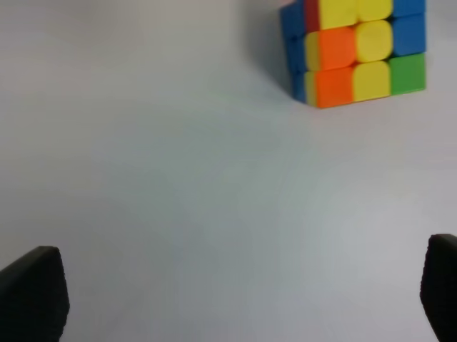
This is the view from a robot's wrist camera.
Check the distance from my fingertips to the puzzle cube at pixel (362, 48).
Approximately 14.5 centimeters.

